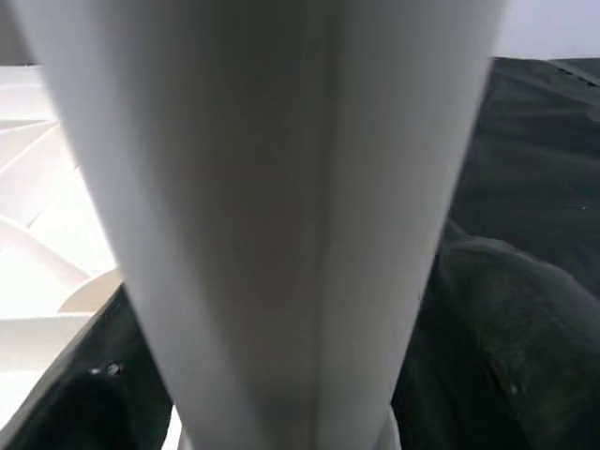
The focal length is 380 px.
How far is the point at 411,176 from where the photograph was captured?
0.062 meters

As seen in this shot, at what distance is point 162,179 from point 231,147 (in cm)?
1.2

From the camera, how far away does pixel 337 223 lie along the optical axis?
52 mm

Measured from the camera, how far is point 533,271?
0.063 metres

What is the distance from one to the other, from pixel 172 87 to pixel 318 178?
0.069 ft

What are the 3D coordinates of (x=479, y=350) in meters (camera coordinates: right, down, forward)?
(0.029, 0.021, 0.062)

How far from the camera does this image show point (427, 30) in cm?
6.0

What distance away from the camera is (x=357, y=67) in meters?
0.047

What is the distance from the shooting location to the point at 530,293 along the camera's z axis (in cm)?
6.0

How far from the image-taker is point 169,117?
4.8cm

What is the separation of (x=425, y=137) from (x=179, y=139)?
40 mm

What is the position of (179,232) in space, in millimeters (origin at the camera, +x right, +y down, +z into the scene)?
(-17, 2, 53)

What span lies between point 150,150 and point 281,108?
0.019 meters

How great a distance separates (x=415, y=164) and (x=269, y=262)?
0.030 metres

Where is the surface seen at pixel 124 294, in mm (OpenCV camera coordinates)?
(-29, 12, 62)

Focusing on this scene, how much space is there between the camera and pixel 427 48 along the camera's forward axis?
0.060m

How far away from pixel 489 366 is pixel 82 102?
78mm

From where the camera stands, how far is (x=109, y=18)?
50mm
